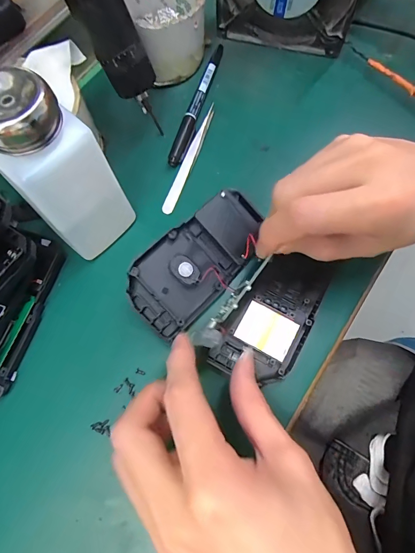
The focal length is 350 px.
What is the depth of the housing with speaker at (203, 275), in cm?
25.6
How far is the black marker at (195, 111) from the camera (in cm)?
31.0
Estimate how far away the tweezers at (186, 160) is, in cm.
29.2
